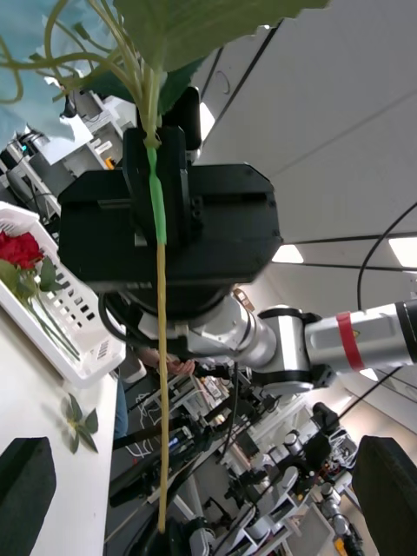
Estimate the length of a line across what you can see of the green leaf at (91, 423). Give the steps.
True size ≈ 3.4 cm
Opposite edges: (91, 413), (91, 433)
Size in pixels = 433 - 413 = 20 px
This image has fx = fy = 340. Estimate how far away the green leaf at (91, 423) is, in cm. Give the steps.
Distance from the camera = focal length * true size / size in pixels = 340 * 3.4 / 20 = 57.8 cm
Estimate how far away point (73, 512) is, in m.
0.429
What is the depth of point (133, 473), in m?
1.106
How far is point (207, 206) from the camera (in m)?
0.183
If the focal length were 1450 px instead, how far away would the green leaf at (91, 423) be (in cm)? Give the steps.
Distance from the camera = focal length * true size / size in pixels = 1450 * 3.4 / 20 = 246.5 cm
